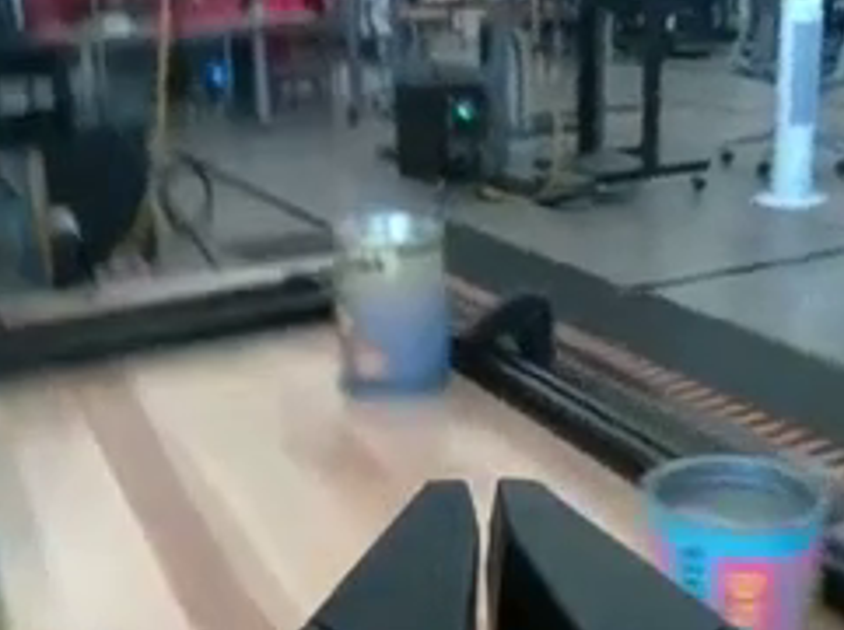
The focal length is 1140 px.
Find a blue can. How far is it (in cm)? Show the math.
Pixel: (397, 313)
Edges: (392, 211), (392, 390)
Apparent size = 390 − 211 = 179 px
Real size ≈ 10.5 cm
Distance from the camera = focal length × real size ÷ apparent size = 1140 × 10.5 ÷ 179 = 66.9 cm
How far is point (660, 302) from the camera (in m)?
3.562
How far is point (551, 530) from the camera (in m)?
0.091
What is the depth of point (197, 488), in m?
0.575
